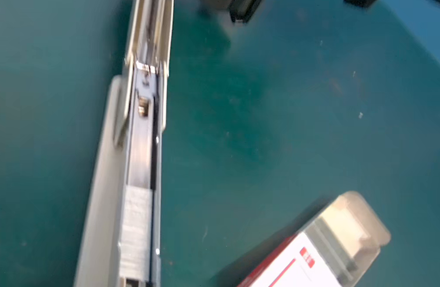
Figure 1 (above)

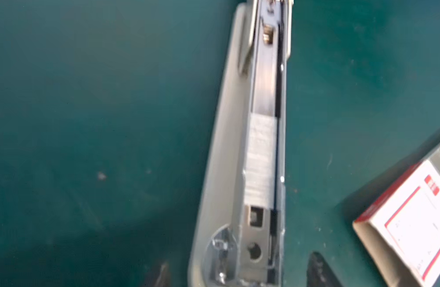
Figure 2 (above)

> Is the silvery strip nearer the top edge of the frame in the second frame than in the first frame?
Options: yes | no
yes
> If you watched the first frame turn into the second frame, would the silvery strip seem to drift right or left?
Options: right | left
right
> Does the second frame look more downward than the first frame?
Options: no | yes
yes
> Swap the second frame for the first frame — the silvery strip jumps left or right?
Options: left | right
left
